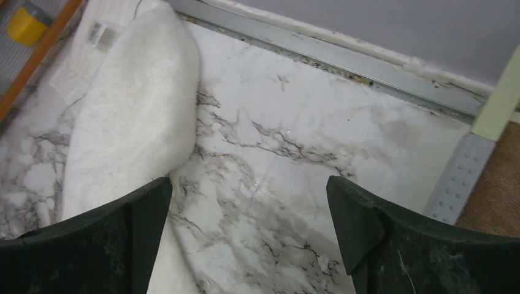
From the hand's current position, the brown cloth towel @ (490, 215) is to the right.
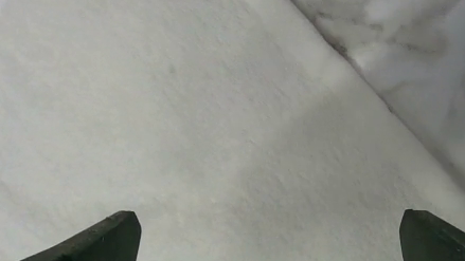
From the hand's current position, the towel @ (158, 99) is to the left.
